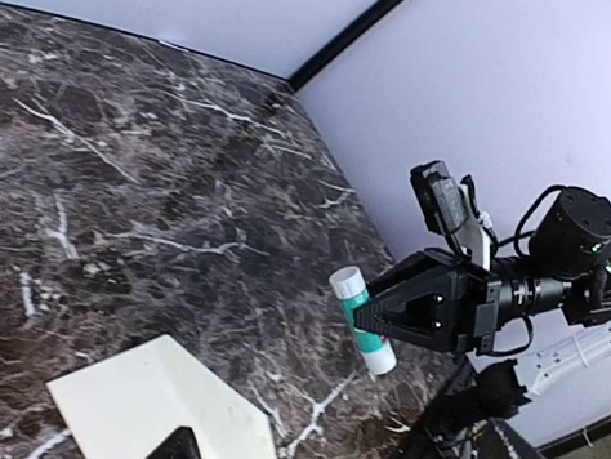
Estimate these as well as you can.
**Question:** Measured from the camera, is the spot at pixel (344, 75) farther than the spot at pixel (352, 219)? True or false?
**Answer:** true

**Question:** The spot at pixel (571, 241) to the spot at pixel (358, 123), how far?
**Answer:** 72.3 centimeters

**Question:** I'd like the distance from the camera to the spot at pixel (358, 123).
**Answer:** 96.7 centimeters

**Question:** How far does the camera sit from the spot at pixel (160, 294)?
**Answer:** 41.7 centimeters

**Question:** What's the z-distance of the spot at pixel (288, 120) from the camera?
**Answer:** 84.6 centimeters

